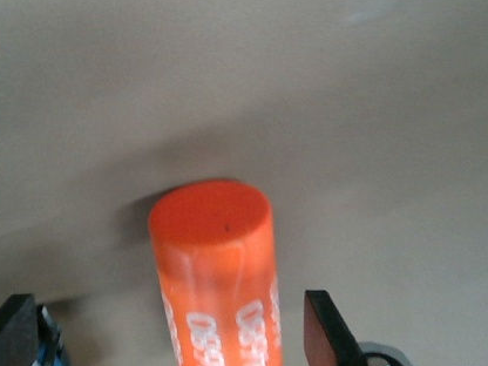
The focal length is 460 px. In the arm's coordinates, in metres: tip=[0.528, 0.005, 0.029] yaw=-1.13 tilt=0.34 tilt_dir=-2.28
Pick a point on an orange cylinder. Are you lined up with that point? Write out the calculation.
Orange cylinder: pixel (210, 226)
Going straight down, the gripper lands at: (173, 301)
Gap right in the image ≈ 0.015 m
Gap up in the image ≈ 0.027 m
Image right, in the arm's axes = (cos(yaw), sin(yaw)) = (cos(-1.13), sin(-1.13)) = (0.427, -0.904)
Image up, in the arm's axes = (-sin(yaw), cos(yaw)) = (0.904, 0.427)
Move = gap right × image right + gap up × image up = 0.015 × (0.427, -0.904) + 0.027 × (0.904, 0.427) = (0.031, -0.002) m
Goal = tip + move = (0.528, 0.005) + (0.031, -0.002) = (0.559, 0.003) m
Distance to move = √(0.031² + (-0.002)²) = 0.031 m
Lined up (within 0.02 m)? 0.031 ≥ 0.02, so no
